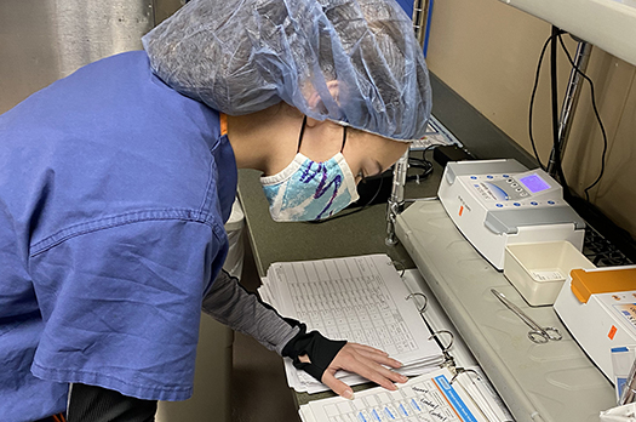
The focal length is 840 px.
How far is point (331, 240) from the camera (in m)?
1.455
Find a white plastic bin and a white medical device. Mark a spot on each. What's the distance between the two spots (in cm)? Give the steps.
White plastic bin: pixel (542, 268), depth ≈ 125.2 cm
White medical device: pixel (506, 206), depth ≈ 127.5 cm
Difference across the image ≈ 10.3 cm
Depth difference = 127.5 - 125.2 = 2.3 cm
Straight-line distance = √(difference across the image² + depth difference²) = √(10.3² + 2.3²) = 10.6 cm
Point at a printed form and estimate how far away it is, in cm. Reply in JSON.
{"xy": [354, 308], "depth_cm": 128.7}
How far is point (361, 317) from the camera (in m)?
1.271
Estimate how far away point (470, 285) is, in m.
1.226
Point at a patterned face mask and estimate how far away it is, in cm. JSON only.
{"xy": [310, 188], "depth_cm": 106.3}
